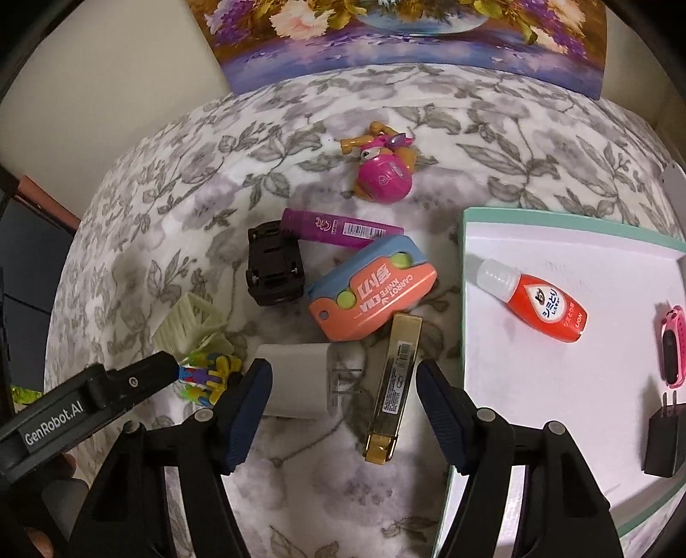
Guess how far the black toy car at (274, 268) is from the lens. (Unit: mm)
roughly 148 millimetres

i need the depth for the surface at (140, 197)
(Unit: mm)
roughly 294 millimetres

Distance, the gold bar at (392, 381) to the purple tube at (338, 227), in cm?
roughly 9.6 centimetres

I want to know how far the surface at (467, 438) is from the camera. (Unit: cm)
roughly 6.6 centimetres

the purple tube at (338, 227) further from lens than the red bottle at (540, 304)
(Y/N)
Y

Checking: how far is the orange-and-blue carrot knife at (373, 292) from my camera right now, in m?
roughly 0.138 metres

